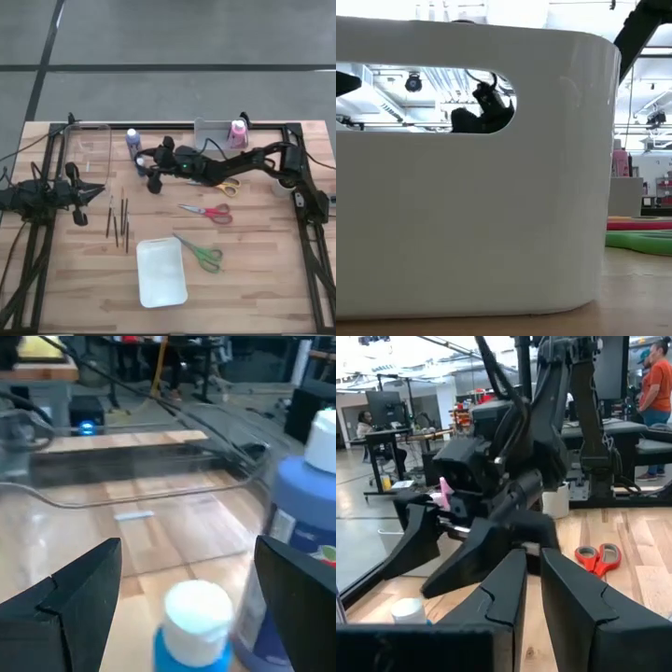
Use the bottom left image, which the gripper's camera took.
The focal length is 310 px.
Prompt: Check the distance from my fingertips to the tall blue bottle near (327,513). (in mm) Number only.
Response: 64

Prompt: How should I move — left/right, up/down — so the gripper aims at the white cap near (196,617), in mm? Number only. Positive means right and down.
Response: (1, 26)

